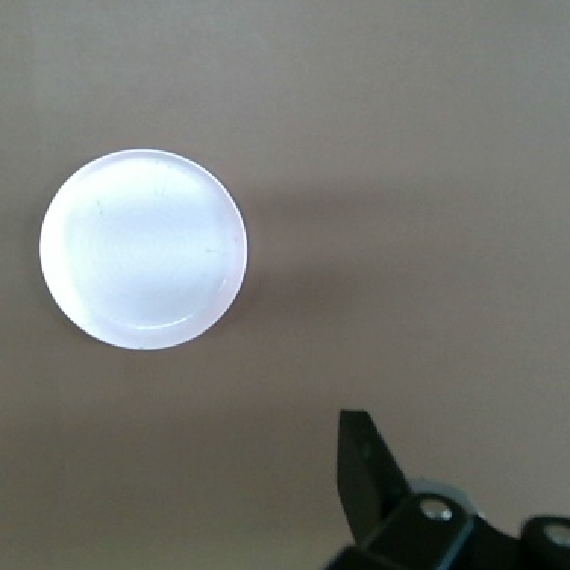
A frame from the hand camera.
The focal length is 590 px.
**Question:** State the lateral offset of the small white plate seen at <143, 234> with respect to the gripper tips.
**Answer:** Close to 1.8 inches to the left.

